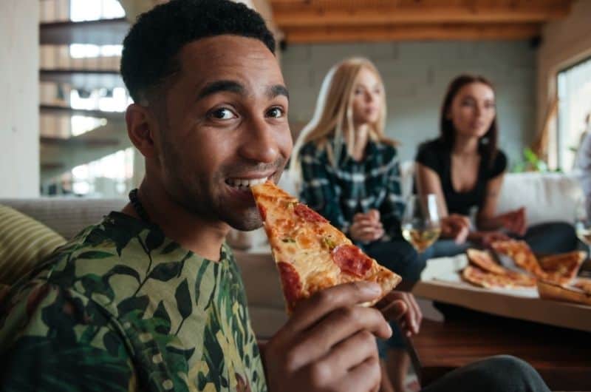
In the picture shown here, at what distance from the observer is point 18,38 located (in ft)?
6.36

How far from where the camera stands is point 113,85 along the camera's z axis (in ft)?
11.8

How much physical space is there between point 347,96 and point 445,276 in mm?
1064

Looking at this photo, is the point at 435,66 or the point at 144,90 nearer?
the point at 144,90

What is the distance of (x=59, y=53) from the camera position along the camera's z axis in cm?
470

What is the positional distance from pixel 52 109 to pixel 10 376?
3.65 m

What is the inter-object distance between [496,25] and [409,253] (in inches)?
201

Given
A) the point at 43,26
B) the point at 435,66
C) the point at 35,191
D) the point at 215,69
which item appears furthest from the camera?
the point at 435,66

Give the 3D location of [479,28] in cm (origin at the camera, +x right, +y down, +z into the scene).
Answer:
(219, -199, 606)

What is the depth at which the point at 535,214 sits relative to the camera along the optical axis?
10.1ft

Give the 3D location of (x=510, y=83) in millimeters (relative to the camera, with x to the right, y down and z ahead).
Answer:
(2633, -1378, 6223)

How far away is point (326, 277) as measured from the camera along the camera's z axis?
0.59m

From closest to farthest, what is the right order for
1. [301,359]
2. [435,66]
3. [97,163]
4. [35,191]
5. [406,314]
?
[301,359] → [406,314] → [35,191] → [97,163] → [435,66]

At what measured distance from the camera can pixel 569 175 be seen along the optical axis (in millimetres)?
3193

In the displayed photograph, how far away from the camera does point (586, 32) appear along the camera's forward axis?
5043 mm

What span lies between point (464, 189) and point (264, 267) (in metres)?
1.13

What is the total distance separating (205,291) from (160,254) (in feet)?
0.25

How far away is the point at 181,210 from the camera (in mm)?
663

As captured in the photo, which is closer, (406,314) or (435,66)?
(406,314)

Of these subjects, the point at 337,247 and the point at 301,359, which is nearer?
the point at 301,359

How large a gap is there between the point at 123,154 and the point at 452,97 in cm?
169

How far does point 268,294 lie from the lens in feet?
7.68

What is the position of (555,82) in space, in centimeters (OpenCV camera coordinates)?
(299, -130, 584)
